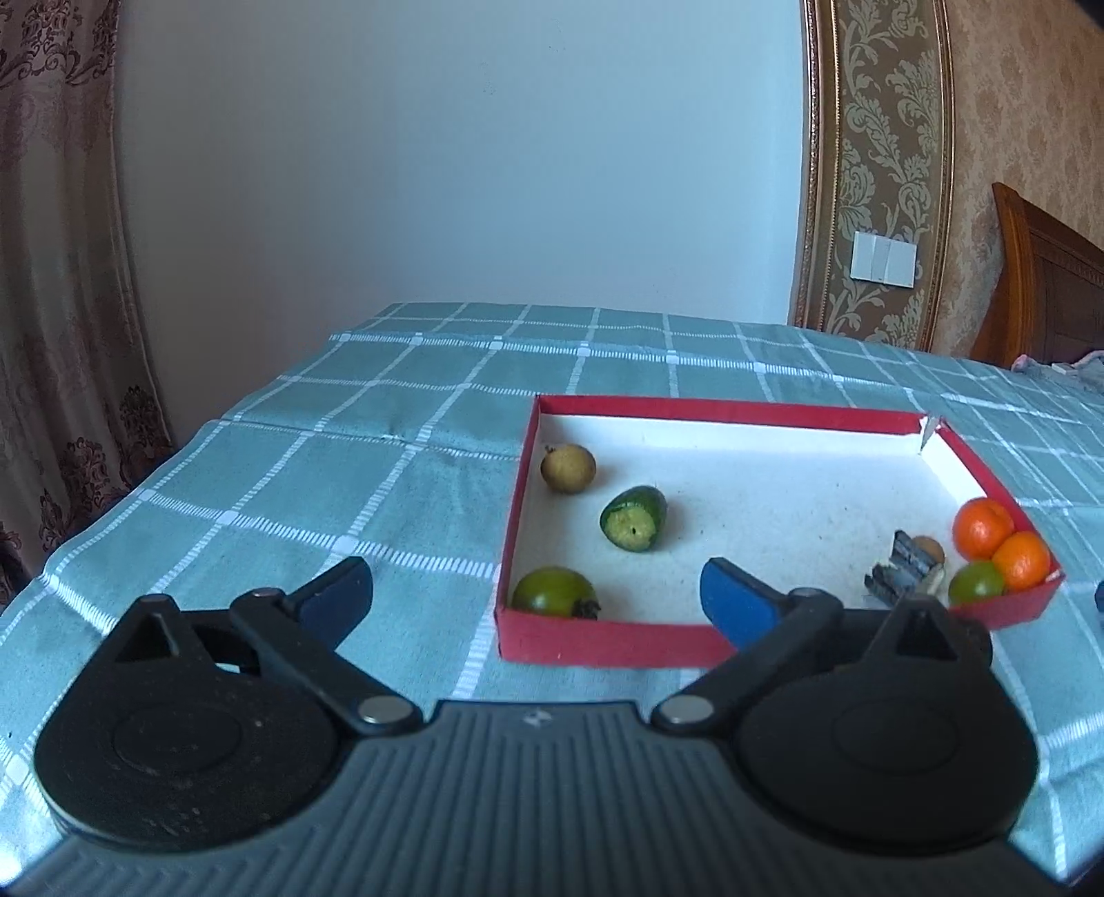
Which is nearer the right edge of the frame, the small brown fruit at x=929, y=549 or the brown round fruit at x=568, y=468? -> the small brown fruit
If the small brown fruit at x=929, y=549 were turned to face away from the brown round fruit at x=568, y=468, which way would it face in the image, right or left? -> right
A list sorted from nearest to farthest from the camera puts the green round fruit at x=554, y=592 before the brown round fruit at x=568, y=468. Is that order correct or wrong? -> correct
